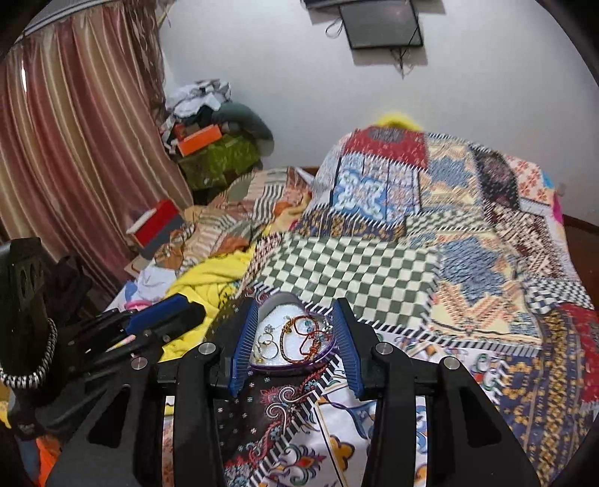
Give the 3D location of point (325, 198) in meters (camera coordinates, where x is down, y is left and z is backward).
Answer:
(-0.112, -0.075, -0.521)

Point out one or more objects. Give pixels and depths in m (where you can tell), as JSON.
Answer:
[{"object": "small heart-shaped jewelry box", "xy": [290, 369], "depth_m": 0.216}, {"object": "patchwork quilt", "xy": [431, 232], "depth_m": 0.347}, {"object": "curtain", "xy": [75, 150]}]

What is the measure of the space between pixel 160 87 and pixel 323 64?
136.9 cm

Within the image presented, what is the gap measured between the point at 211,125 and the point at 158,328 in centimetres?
142.9

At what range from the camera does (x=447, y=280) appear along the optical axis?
0.753ft

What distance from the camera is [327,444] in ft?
0.527

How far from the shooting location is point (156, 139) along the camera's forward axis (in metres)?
1.359

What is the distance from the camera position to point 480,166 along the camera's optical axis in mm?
439

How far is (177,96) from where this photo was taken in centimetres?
122.4

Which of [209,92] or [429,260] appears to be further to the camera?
[209,92]

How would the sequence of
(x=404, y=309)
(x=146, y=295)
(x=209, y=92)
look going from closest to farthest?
(x=404, y=309) → (x=146, y=295) → (x=209, y=92)

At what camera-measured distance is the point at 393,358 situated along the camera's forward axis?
7.0 centimetres

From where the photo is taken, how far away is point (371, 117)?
1.157 m

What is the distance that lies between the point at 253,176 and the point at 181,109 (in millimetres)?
796

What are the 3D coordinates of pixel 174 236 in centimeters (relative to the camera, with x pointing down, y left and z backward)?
(-4.2, 45.8, -82.2)

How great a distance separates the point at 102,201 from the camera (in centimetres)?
115.2

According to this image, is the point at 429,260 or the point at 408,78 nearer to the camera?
the point at 429,260

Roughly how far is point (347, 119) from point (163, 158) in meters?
1.305
